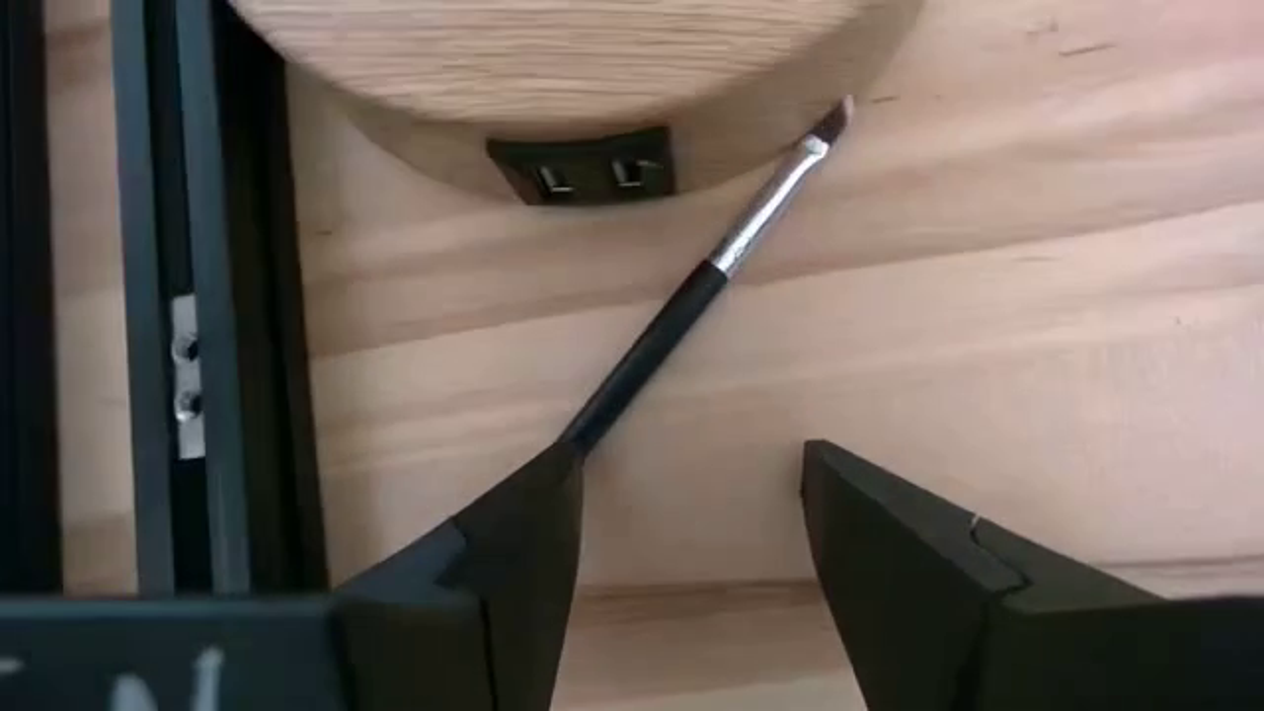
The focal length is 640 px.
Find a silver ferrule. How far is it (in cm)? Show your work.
Location: (771, 204)
Edges: (719, 269), (819, 139)
Size in pixels = sqrt((819 - 719)^2 + (269 - 139)^2) = 164 px
Physical size: about 3.0 cm
Distance from the camera = focal length * physical size / size in pixels = 640 * 3.0 / 164 = 11.7 cm
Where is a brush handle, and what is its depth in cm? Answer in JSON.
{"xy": [704, 285], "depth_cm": 11.4}
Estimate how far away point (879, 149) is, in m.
0.12
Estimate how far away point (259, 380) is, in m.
0.11
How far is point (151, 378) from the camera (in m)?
0.11
